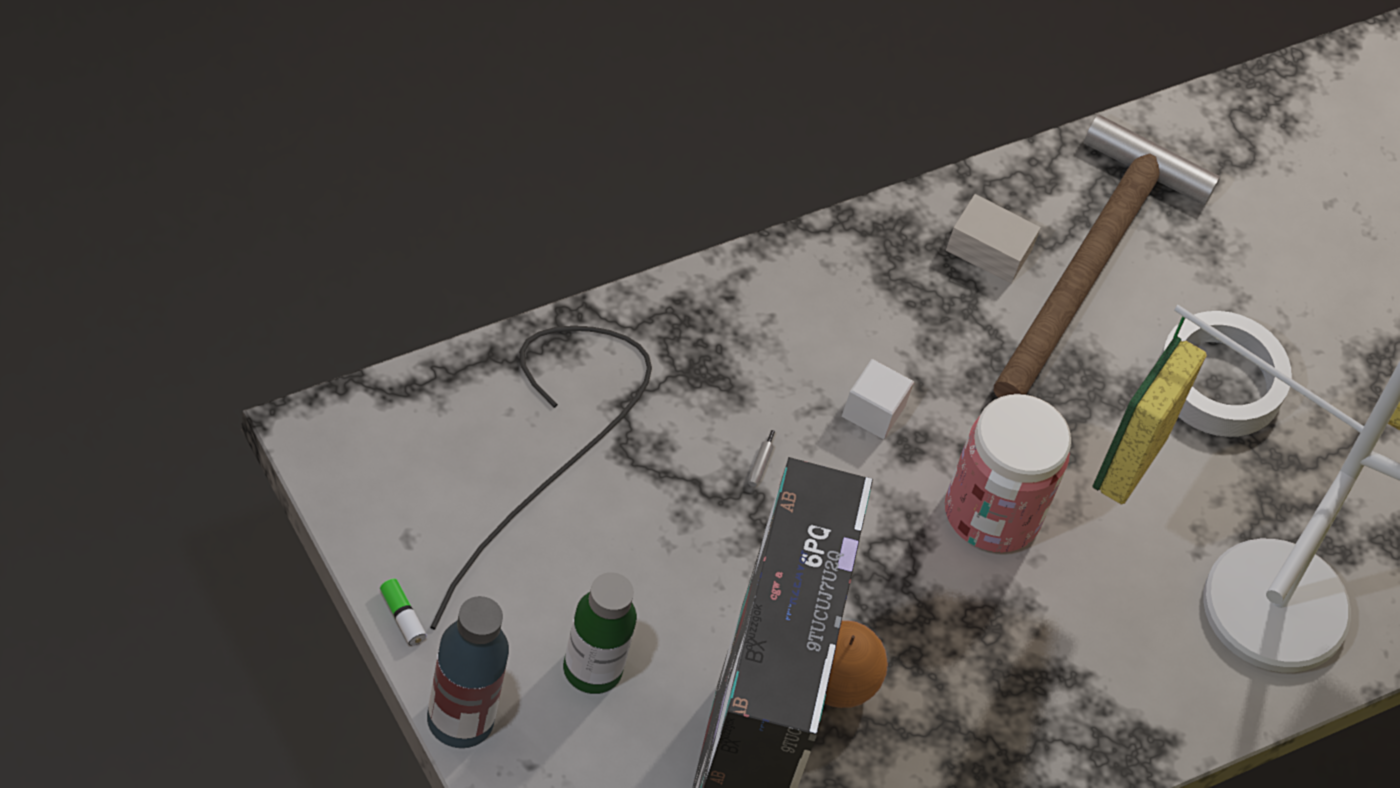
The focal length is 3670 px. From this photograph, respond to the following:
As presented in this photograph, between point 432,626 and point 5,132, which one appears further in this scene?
point 5,132

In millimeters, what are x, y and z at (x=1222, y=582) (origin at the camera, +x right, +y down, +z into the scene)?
(390, 141, 2739)

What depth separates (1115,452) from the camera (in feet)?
8.533

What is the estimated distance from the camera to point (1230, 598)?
8.965ft

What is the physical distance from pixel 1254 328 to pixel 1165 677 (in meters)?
0.320

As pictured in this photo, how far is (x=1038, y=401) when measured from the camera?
2686mm

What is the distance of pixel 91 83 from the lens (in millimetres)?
3665

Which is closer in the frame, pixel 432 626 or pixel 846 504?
pixel 846 504

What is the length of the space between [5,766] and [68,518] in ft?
0.861

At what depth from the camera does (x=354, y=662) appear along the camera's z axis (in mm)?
3343

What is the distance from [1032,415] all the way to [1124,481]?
0.320ft

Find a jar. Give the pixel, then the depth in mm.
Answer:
[1008, 473], 2654 mm

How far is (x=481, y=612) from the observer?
2.478 m

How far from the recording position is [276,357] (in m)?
3.515

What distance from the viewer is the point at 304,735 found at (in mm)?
3294

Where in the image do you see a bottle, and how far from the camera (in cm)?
(601, 635), 255.7 cm

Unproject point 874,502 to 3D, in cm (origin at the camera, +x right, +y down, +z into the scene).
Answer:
(13.1, 8.1, 275.0)

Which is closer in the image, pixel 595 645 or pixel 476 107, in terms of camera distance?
pixel 595 645

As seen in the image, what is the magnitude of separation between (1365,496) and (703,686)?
55.6cm
